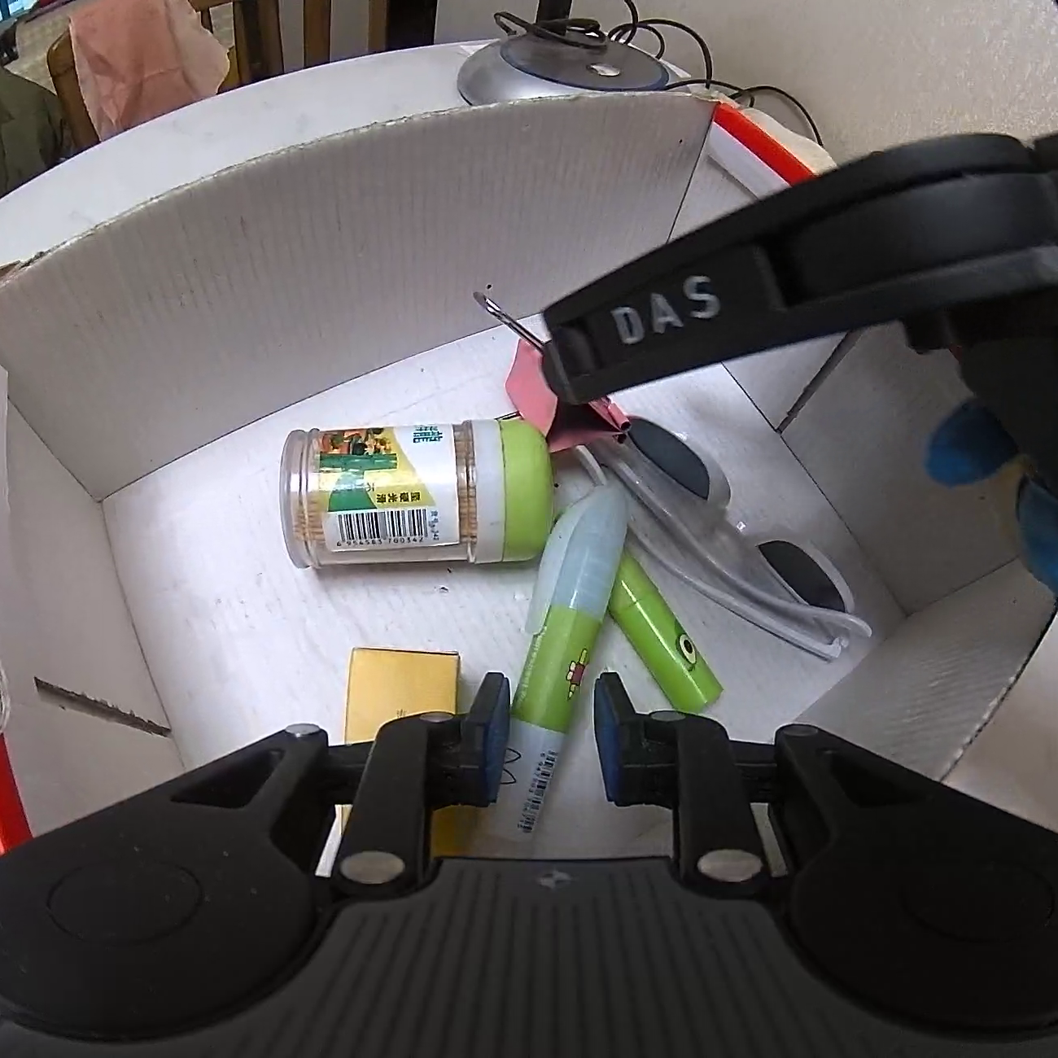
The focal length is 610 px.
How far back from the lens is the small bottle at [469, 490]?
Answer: 6.7 in
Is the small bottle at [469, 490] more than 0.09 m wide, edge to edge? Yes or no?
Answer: No
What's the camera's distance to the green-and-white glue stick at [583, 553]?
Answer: 7.2 in
